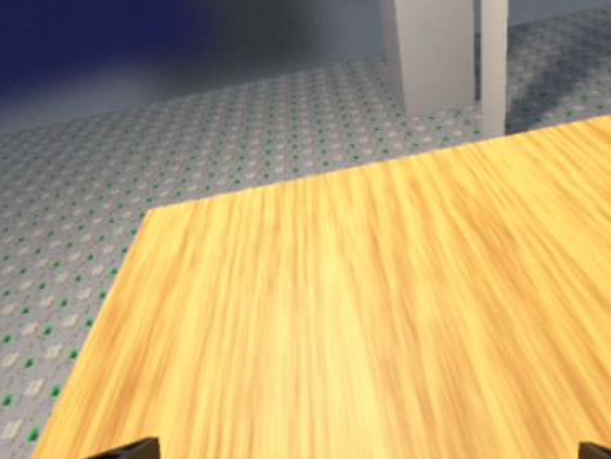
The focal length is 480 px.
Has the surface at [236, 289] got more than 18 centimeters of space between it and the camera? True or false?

True.

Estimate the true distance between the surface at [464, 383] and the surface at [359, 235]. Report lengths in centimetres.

About 19.0 centimeters.

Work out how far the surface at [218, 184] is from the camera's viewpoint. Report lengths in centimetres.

About 280.5 centimeters.

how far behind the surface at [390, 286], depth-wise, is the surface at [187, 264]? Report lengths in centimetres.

About 9.2 centimeters.

